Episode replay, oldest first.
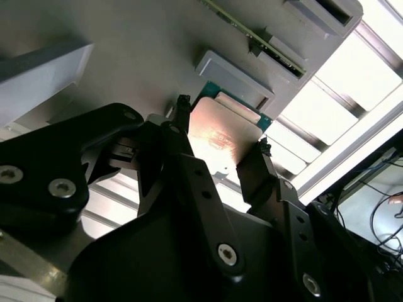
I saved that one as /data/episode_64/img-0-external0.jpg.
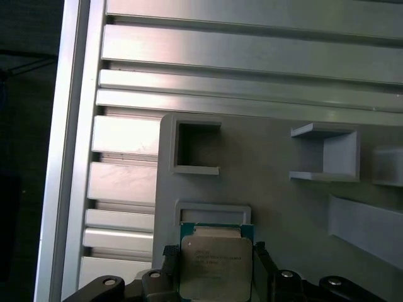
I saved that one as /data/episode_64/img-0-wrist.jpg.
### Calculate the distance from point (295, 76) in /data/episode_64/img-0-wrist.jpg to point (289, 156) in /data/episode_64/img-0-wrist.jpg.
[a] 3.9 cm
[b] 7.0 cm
[b]

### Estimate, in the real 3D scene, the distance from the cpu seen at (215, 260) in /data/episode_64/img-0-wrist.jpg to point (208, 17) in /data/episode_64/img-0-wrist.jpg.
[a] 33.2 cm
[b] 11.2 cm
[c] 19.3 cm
[c]

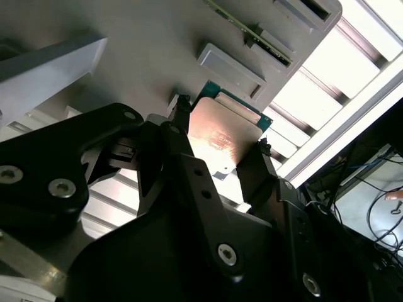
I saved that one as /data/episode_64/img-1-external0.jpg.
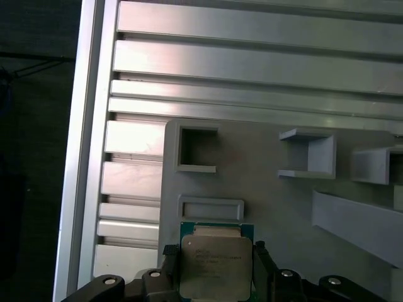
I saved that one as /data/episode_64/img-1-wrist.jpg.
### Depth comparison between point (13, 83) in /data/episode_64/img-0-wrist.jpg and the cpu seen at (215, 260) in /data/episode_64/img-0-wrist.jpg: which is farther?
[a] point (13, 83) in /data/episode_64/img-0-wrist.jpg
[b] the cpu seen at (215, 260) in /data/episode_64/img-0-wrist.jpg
[a]

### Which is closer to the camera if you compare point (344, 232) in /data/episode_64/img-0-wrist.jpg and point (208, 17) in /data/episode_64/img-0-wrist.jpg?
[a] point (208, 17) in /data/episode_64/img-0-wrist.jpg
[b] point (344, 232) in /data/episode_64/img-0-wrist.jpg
[b]

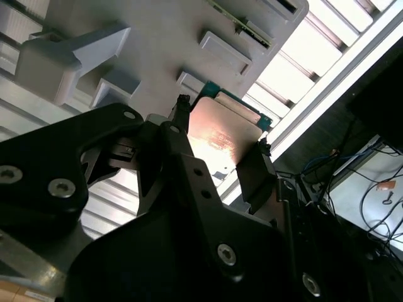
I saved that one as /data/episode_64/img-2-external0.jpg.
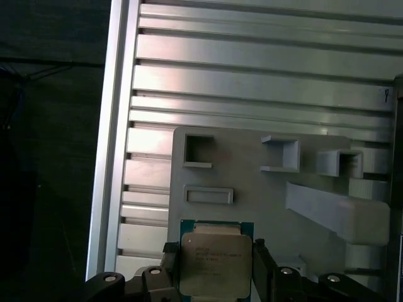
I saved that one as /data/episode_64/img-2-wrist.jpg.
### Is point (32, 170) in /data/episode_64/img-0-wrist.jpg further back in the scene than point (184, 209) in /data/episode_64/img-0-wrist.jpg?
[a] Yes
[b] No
[a]

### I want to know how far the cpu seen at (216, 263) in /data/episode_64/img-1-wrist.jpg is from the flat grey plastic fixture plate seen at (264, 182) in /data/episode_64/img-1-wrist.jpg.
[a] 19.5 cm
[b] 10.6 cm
[b]

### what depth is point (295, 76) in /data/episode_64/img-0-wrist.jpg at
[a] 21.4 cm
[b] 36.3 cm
[a]

